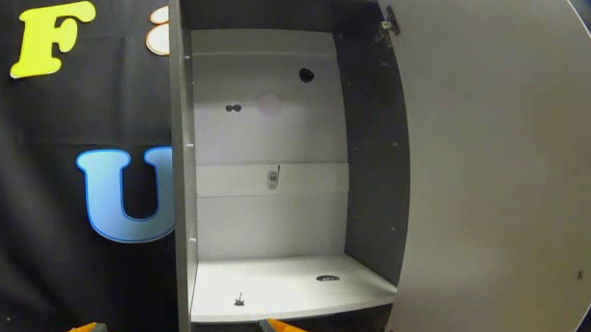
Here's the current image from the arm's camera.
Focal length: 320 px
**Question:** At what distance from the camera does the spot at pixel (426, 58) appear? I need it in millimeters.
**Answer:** 412

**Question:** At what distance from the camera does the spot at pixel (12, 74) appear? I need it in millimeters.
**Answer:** 613

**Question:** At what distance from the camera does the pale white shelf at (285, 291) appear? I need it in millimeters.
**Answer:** 498

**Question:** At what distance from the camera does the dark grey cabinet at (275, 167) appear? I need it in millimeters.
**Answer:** 708

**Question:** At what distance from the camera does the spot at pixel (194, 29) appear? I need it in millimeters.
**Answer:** 658

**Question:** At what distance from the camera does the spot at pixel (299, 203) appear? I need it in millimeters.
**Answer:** 727

